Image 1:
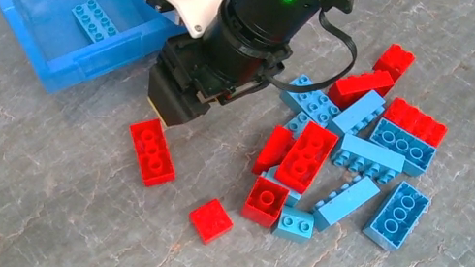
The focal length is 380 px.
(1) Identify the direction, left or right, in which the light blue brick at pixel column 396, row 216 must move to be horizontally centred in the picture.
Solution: left
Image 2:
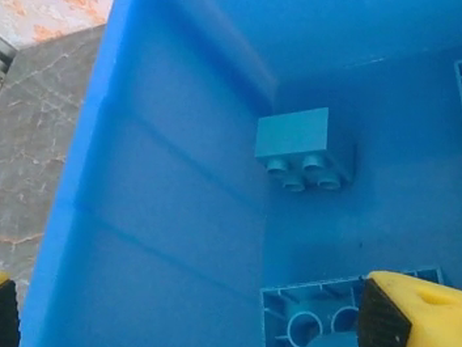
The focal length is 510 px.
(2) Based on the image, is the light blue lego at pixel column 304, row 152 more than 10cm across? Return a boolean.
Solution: false
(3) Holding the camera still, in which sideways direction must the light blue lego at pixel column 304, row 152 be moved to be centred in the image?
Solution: left
